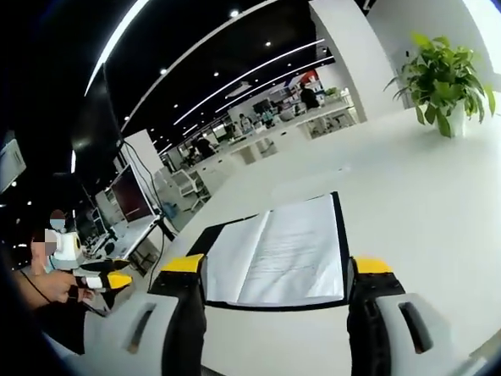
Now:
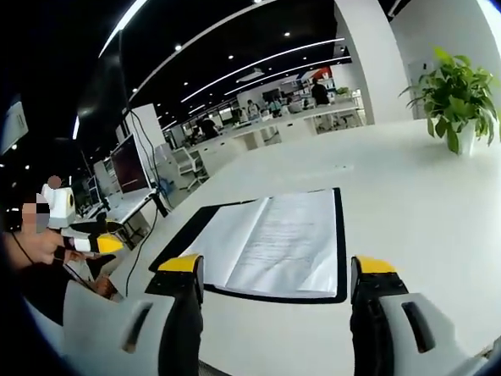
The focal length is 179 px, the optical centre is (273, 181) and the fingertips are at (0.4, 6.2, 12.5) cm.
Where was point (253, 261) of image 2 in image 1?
[261, 274]
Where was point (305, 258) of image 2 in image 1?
[310, 266]
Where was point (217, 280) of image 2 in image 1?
[228, 297]
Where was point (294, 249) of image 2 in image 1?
[299, 258]
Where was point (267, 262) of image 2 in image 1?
[275, 274]
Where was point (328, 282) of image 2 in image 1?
[334, 286]
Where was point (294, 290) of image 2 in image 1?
[302, 297]
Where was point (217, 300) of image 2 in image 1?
[230, 315]
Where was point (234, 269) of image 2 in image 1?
[244, 285]
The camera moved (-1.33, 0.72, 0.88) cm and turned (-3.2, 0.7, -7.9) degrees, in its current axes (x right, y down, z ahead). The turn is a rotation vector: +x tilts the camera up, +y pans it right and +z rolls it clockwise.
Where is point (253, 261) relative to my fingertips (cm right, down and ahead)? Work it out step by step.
Match in image 1: (261, 274)
Lens distortion: small
Corrected for the turn = (261, 274) rotated by (3.2, -0.7, 7.9) degrees = (247, 259)
Shift in x = 247 - 253 = -6 px, too small to triangulate
Estimated depth ≈ 30.6 cm
Right of the camera ≈ -3.6 cm
Down from the camera ≈ 14.7 cm
Offset = (right, down, depth) - fingertips = (-3.6, 14.7, 30.6) - (0.4, 6.2, 12.5) = (-4.0, 8.5, 18.1) cm
Is that point where the fingertips would close? no
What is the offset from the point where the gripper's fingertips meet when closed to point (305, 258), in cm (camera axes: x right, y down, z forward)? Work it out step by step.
Match in image 1: (310, 266)
Lens distortion: small
Corrected for the turn = (310, 266) rotated by (3.2, -0.7, 7.9) degrees = (296, 258)
Shift in x = 296 - 305 = -9 px, too small to triangulate
Estimated depth ≈ 27.6 cm
Right of the camera ≈ 5.3 cm
Down from the camera ≈ 12.9 cm
Offset = (right, down, depth) - fingertips = (5.3, 12.9, 27.6) - (0.4, 6.2, 12.5) = (4.9, 6.7, 15.1) cm
Is that point where the fingertips would close? no
